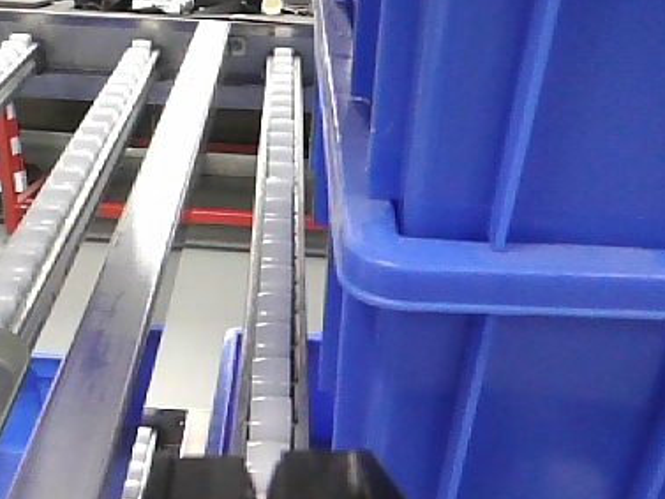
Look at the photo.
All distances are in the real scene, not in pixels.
Straight-line distance, the point at <588, 253> to the point at <358, 388>?
Answer:
8.5cm.
Straight-line distance, the point at <431, 244> to the point at <590, 399>?
Answer:
7.8cm.
Straight-line distance, the point at <388, 0> to the point at <288, 346>?
Answer:
26.7cm.
Guess how far the point at <358, 388> is from the lens.
Answer:
29.4cm.
the depth at the point at <388, 0>?
Answer:
29.7cm.
What distance separates the point at <431, 244> from the camera?
Answer:
26.2cm.
